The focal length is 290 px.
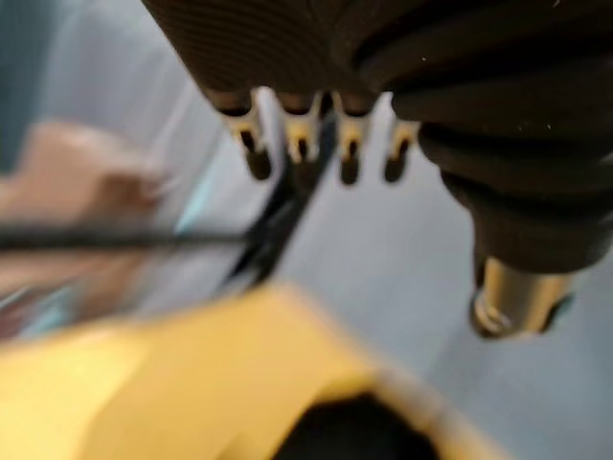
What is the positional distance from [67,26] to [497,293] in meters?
1.462

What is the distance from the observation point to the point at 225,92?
9.9 cm

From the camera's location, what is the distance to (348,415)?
8.65 inches

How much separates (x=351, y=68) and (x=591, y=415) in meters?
0.701

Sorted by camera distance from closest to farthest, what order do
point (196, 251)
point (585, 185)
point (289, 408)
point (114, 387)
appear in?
point (585, 185), point (114, 387), point (289, 408), point (196, 251)

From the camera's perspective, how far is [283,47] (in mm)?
65

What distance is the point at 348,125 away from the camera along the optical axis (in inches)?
5.95

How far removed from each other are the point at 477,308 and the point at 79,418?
18.1cm

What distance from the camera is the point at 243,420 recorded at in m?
0.178

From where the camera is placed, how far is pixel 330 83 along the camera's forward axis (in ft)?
0.241

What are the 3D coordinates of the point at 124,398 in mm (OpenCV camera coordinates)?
(-102, 84, 155)

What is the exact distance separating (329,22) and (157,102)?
1082 mm

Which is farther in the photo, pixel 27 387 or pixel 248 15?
pixel 27 387

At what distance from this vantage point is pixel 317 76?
7.2 centimetres

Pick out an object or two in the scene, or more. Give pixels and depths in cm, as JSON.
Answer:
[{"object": "dark housing", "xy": [355, 431], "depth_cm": 21.3}]

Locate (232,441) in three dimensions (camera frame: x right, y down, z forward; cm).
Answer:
(-4.7, 11.3, 16.4)

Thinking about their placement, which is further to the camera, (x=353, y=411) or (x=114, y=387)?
(x=353, y=411)

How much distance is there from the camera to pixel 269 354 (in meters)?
0.233
